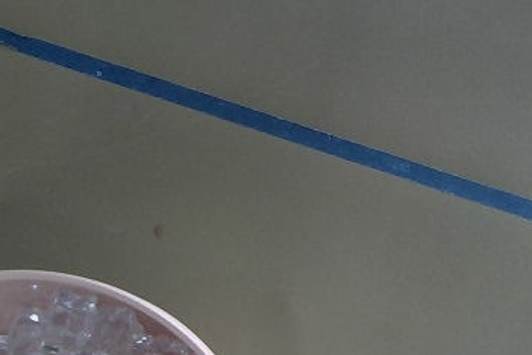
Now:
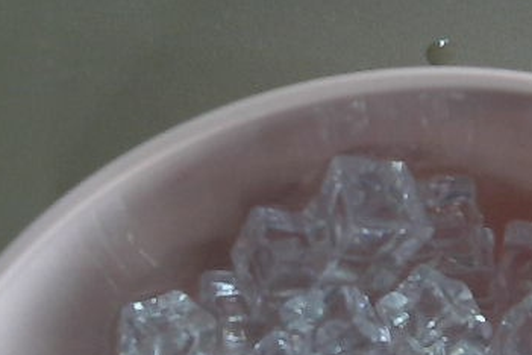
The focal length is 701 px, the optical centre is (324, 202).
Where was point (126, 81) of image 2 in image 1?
out of view
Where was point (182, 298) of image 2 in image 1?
out of view
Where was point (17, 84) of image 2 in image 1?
out of view
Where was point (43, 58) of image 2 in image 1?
out of view
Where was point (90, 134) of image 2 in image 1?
out of view
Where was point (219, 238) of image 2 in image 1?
out of view
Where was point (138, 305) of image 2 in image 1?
out of view
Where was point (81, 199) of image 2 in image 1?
out of view
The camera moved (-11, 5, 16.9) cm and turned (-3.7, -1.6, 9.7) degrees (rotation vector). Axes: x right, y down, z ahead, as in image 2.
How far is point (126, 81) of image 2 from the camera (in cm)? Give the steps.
Match in image 1: out of view, so can't triangulate
Depth ≈ 21.2 cm
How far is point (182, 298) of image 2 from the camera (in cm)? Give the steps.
Match in image 1: out of view, so can't triangulate
Depth ≈ 17.6 cm
